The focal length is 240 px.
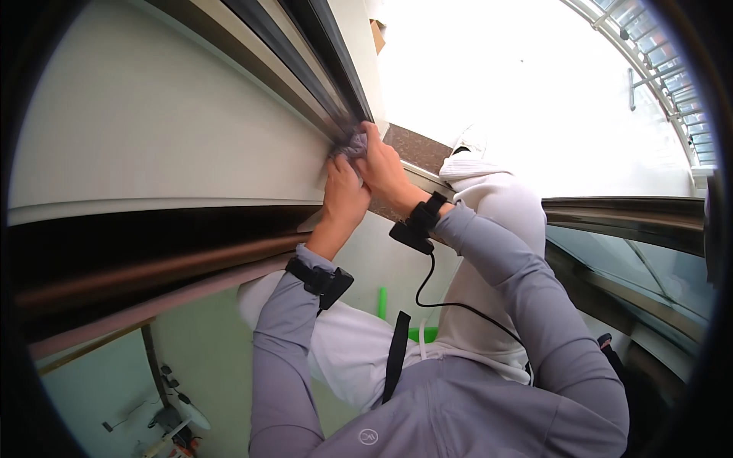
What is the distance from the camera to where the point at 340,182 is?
1.094ft

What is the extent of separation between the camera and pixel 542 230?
0.285 m

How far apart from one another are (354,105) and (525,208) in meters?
0.279

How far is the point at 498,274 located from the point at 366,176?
0.747 feet

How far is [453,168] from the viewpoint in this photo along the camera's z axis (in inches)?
21.28

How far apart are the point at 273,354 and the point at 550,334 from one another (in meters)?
0.321

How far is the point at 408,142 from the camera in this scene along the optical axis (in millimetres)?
710

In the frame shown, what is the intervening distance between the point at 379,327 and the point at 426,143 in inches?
22.21

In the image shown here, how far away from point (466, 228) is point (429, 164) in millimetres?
482

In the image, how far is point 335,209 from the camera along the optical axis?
0.331 meters

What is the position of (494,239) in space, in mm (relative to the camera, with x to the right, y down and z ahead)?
(159, 13, 259)

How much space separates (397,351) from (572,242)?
29.32 inches

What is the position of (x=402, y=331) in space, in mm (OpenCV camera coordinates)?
(78, 214, 454)

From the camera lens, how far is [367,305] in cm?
77.1

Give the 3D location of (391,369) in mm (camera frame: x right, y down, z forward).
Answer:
(47, 253, 370)

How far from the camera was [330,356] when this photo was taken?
344 millimetres

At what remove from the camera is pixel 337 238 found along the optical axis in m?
0.324

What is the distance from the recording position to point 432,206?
298 mm
